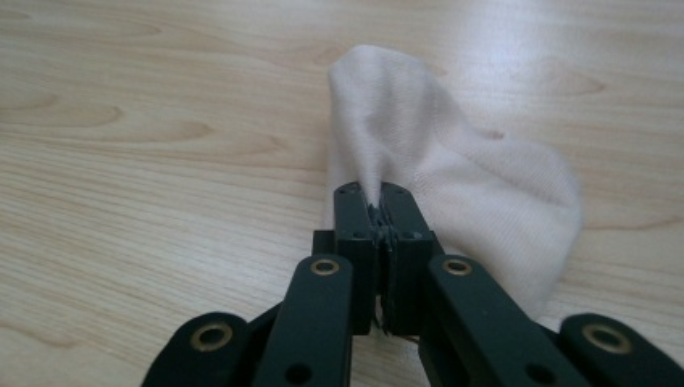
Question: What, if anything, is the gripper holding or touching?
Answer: The gripper is grasping a pale, off-white piece of fabric between its jaws.

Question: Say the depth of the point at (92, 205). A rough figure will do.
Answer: Roughly 143 mm

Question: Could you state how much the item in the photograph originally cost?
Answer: I cannot tell its original cost, as a photograph does not show what was paid for it.

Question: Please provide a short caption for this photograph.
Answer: A black robotic gripper is positioned over a wood-grain surface with its jaws closed on a piece of pale fabric.

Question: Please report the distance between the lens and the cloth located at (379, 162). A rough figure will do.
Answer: Roughly 109 mm

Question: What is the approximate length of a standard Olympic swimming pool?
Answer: 50 metres

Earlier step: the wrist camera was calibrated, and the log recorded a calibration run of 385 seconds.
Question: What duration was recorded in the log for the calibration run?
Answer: 385 seconds

